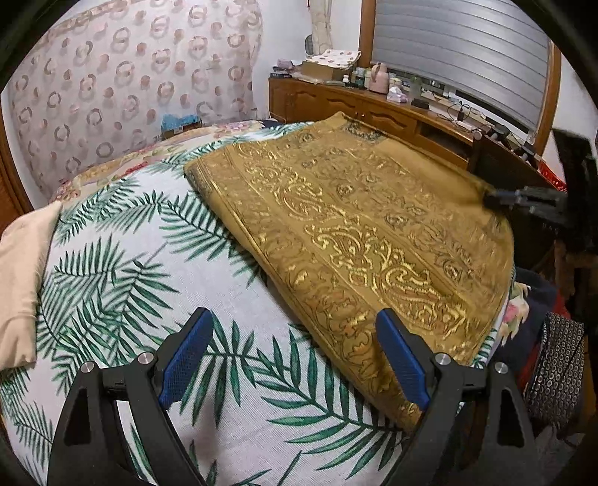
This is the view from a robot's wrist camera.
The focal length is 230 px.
Prompt: Please tell me the depth of pixel (280, 252) as seen from the camera. In inches, please.
Response: Its depth is about 6.5 in.

Prompt: i need the depth for pixel (240, 143)
In inches, please.
Response: Approximately 11.8 in.

Prompt: i need the depth for pixel (426, 169)
In inches, please.
Response: 9.7 in, roughly.

Prompt: Between pixel (195, 151) and pixel (301, 83), which is at greater depth?
Response: Looks like pixel (301, 83).

Prompt: Of pixel (167, 173) and pixel (274, 70), which sits deeper in the scene?
Response: It's pixel (274, 70).

